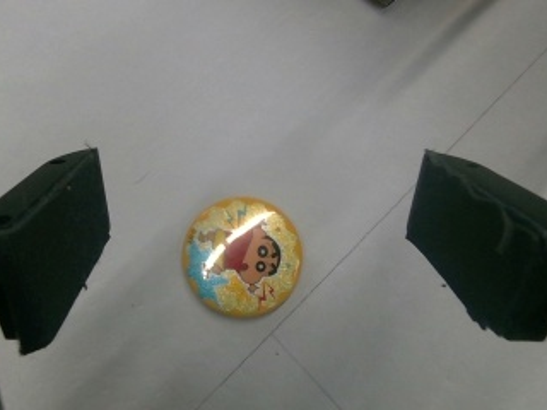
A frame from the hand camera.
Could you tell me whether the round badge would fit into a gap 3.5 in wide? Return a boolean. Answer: True
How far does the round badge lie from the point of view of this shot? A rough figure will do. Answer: 5 in
